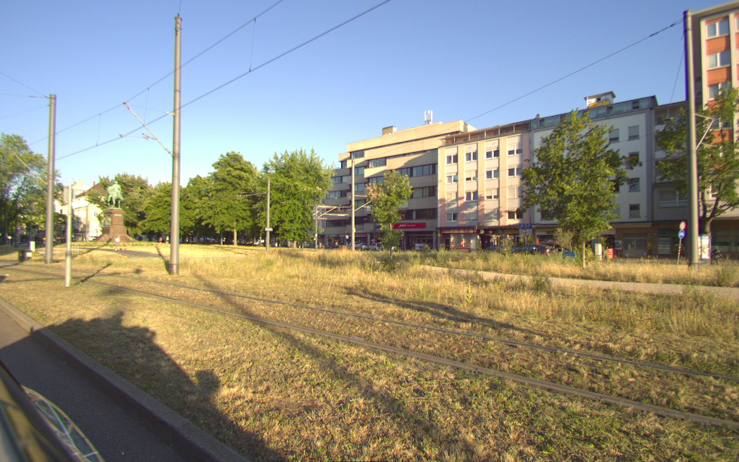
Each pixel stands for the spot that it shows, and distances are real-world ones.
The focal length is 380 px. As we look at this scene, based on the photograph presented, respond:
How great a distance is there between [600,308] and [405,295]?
470 cm

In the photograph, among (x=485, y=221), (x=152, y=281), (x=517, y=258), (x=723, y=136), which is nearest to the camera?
(x=152, y=281)

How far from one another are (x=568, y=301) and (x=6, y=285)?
56.4 ft

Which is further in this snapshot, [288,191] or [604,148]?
[288,191]

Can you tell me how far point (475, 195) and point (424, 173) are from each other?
860 inches

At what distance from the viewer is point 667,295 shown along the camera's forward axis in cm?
1005

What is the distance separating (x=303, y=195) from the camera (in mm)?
59579

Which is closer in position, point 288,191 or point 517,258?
point 517,258

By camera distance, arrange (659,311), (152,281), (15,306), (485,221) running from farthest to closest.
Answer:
(485,221), (152,281), (15,306), (659,311)

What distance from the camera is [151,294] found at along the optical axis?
11.1m

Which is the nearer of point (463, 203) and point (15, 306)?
point (15, 306)

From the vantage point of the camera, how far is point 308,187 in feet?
205

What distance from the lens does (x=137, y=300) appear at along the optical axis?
942 centimetres

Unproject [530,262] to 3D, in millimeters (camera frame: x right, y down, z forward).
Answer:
(9015, 1734, 20729)

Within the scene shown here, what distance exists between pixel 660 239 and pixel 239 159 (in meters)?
60.5

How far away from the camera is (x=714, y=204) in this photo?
31.6 meters

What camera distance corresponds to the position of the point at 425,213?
78919 millimetres

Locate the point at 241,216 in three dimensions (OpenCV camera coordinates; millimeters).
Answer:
(-20848, -2185, 65689)

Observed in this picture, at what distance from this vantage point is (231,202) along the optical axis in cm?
6448

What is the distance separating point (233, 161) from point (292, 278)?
180 ft

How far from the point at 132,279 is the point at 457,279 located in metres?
13.1

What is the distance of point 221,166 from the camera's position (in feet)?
216

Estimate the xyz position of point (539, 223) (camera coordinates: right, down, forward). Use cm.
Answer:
(2332, -75, 5094)
